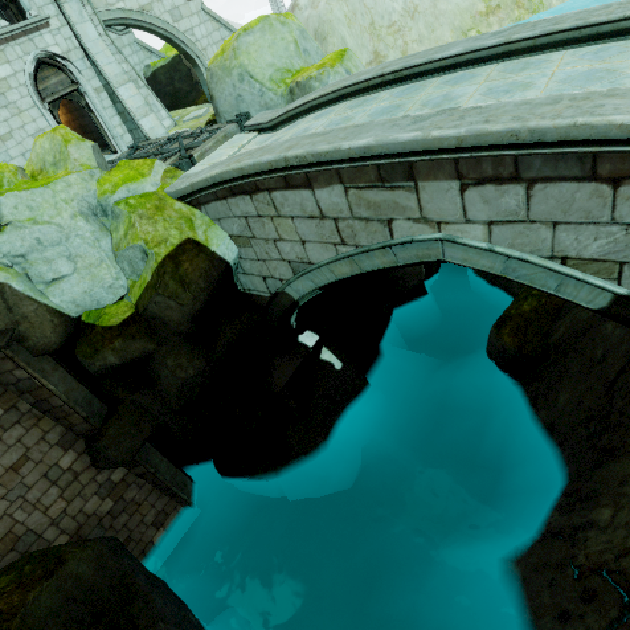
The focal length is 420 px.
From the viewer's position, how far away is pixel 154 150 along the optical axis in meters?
12.5

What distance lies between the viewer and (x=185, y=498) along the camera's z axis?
467 inches

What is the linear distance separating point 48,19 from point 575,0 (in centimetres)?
4486

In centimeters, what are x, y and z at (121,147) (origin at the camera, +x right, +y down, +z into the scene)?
(-663, -573, 1369)

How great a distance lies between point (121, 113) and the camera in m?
13.3

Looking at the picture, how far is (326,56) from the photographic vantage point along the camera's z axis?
11.1 m

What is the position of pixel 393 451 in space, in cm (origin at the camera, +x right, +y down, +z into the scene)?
(235, 413, 1341)

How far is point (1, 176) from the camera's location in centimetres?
777

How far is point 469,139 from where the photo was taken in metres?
4.40

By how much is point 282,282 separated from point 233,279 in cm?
132

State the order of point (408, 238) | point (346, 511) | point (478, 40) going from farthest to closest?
point (346, 511) → point (478, 40) → point (408, 238)

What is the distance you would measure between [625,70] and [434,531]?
1101cm

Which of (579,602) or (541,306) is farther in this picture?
(541,306)

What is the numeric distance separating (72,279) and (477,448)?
11600mm

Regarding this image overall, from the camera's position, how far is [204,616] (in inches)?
448

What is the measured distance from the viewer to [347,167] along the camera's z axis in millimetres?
5517

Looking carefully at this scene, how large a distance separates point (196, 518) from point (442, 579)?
24.0ft

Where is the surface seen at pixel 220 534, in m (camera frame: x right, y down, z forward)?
(-2.93, 6.61, 13.12)

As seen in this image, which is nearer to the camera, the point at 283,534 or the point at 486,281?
the point at 283,534

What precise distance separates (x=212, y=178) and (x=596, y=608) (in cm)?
922

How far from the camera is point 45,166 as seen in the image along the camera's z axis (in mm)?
8254

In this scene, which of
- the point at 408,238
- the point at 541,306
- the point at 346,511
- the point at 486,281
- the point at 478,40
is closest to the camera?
the point at 408,238

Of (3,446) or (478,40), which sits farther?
(3,446)
